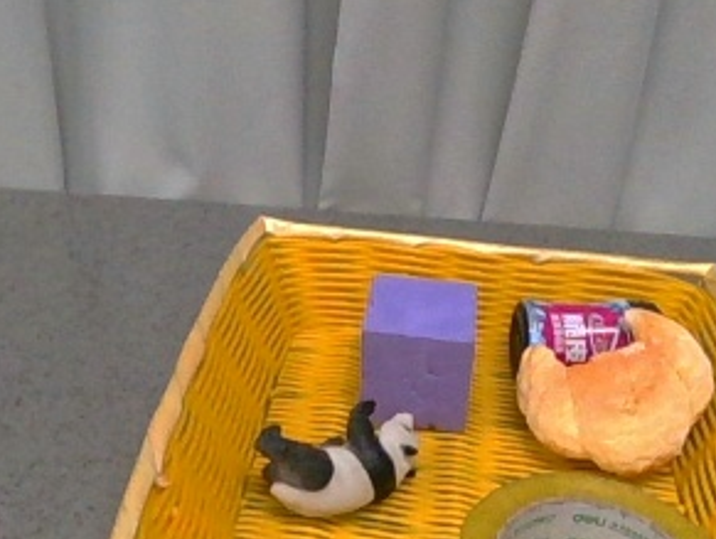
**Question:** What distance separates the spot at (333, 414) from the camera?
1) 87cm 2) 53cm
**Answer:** 2) 53cm

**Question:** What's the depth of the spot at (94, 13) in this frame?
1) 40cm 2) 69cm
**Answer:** 2) 69cm

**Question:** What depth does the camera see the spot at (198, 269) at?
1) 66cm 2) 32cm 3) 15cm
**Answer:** 1) 66cm

